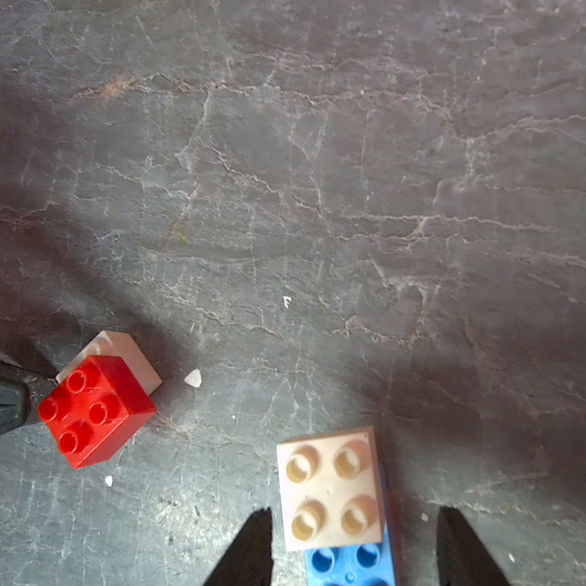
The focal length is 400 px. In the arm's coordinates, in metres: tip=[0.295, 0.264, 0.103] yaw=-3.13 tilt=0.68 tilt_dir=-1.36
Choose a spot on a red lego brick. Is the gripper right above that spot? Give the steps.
Red lego brick: at (96, 409)
Spot straight below the gripper: (367, 502)
Error right in the picture: about -0.116 m
Error up in the picture: about 0.025 m
Picture right, in the arm's axes = (cos(yaw), sin(yaw)) = (cos(-3.13), sin(-3.13)) = (-1.000, -0.012)
Picture up, in the arm's axes = (-sin(yaw), cos(yaw)) = (0.012, -1.000)
Move = error right * picture right + error up * picture up = -0.116 * (-1.000, -0.012) + 0.025 * (0.012, -1.000) = (0.116, -0.024) m
Target = tip + move = (0.295, 0.264) + (0.116, -0.024) = (0.411, 0.240) m
Length of the move = sqrt(0.116^2 + (-0.024)^2) = 0.118 m
Lined up (within 0.02 m)? 0.118 >= 0.02, so no
